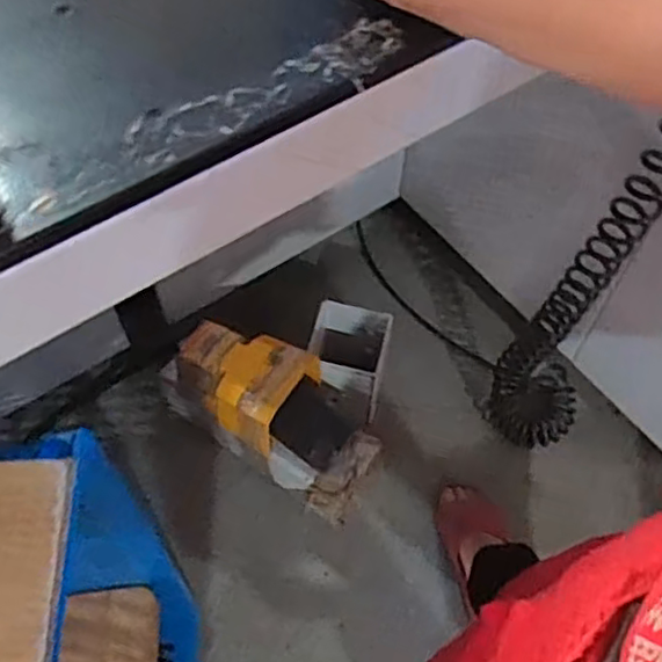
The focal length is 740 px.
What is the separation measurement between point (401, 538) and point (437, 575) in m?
0.083

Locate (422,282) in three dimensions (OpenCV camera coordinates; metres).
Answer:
(0.187, -0.100, 1.518)

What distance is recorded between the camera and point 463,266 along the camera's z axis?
1.495 metres

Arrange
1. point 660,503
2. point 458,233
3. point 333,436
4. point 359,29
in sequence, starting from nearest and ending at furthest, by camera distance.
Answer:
point 359,29
point 333,436
point 660,503
point 458,233

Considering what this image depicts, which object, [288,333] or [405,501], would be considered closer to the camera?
[405,501]

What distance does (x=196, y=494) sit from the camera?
4.195 feet

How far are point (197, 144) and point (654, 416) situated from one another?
3.348 ft

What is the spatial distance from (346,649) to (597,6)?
40.43 inches

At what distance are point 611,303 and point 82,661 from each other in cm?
88.7

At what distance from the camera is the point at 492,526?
1.196 m

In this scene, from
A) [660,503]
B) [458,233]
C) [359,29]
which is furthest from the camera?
[458,233]

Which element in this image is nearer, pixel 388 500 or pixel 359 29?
pixel 359 29

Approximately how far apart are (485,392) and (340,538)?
38.5cm

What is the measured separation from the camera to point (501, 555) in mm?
1075

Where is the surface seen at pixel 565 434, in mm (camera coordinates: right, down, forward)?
(421, 185, 1332)

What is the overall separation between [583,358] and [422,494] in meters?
0.358

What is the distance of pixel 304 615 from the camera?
46.24 inches

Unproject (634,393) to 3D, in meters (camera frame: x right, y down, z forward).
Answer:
(0.484, 0.100, 1.183)

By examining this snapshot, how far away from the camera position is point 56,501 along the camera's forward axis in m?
0.533

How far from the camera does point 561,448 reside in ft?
4.347

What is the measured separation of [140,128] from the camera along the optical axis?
0.373 meters

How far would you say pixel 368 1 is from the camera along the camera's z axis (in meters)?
0.416

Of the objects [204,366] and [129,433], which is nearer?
[204,366]
